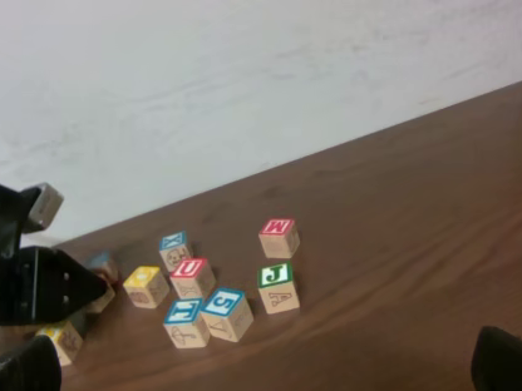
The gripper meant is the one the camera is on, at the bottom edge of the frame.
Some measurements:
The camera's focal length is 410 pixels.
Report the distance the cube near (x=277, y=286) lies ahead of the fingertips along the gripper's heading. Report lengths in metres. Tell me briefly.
About 0.219 metres along the axis.
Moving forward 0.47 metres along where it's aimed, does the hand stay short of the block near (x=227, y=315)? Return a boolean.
False
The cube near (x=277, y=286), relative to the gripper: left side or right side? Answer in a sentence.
For the cube near (x=277, y=286), it's right.
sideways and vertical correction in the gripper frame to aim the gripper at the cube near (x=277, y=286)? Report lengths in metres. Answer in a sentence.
Aligning the claw with the cube near (x=277, y=286) in the tool frame takes 0.015 metres to the right and 0.119 metres down.
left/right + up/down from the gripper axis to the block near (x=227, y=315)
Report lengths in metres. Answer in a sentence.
Move 0.026 metres to the left and 0.131 metres down.
